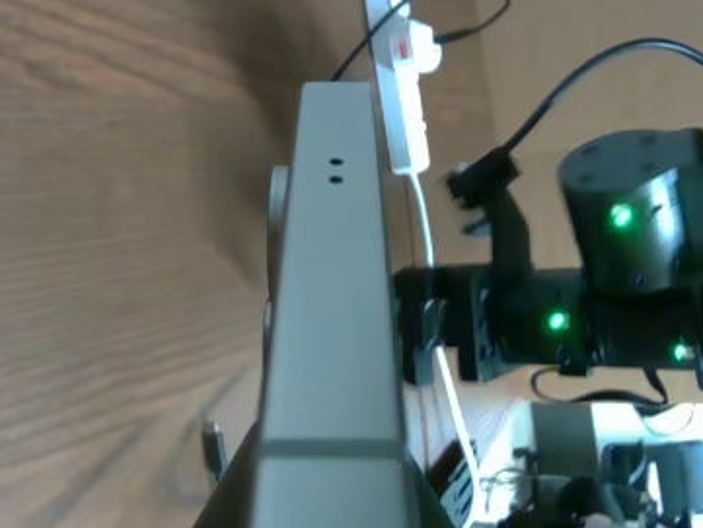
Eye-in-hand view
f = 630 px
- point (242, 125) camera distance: 442 millimeters
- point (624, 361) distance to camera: 331 millimeters
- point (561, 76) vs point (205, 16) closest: point (205, 16)
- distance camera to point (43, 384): 294 millimeters
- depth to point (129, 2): 357 millimeters
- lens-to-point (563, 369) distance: 352 millimeters
